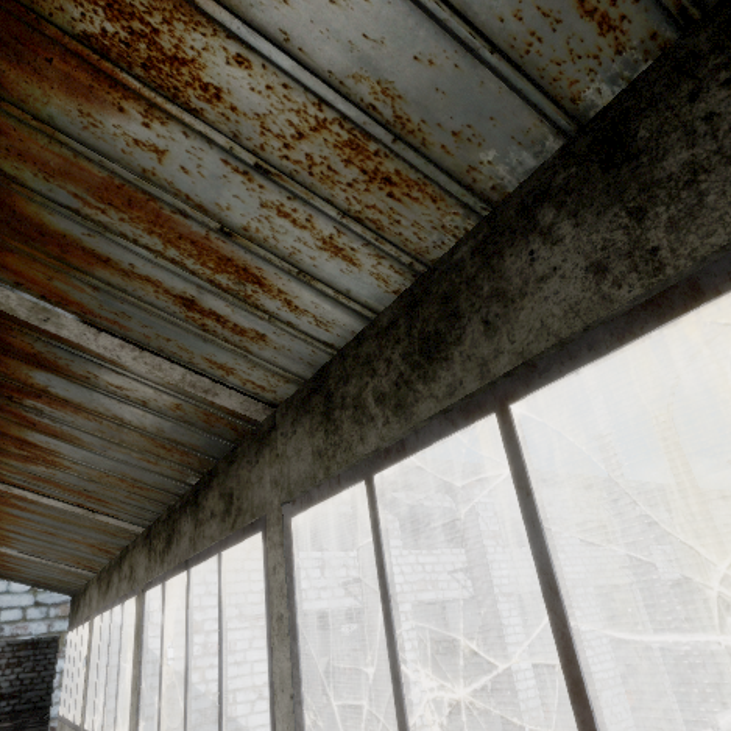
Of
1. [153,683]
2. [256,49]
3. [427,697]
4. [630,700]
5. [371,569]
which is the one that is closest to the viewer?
[256,49]

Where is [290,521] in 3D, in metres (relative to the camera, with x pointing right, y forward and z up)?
(-0.39, 2.51, -0.82)

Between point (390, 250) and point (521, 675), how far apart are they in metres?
17.1

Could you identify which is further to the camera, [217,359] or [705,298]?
[217,359]

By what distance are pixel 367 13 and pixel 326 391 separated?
150 cm

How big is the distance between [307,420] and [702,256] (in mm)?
1790

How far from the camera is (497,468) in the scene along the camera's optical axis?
1858cm

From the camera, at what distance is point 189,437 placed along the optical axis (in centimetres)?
332

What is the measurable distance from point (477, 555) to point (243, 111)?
15.0m

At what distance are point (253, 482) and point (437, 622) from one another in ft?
123

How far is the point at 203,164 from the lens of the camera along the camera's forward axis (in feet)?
5.68

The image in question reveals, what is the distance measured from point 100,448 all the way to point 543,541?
11.2 feet

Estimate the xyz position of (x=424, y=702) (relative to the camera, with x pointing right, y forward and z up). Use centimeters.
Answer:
(156, 1274, -901)

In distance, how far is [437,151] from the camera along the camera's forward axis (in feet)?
5.31

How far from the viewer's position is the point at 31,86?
62.4 inches

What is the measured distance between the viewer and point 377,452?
200cm

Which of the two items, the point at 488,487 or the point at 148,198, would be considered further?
the point at 488,487

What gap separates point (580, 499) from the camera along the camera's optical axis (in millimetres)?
21090

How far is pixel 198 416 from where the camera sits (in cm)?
309

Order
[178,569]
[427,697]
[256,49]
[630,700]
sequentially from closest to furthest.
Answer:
[256,49]
[178,569]
[630,700]
[427,697]

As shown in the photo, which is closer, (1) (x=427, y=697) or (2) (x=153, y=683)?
(2) (x=153, y=683)

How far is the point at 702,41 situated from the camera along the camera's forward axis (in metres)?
1.27

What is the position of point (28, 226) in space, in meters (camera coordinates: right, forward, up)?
(-1.39, 2.03, 0.56)
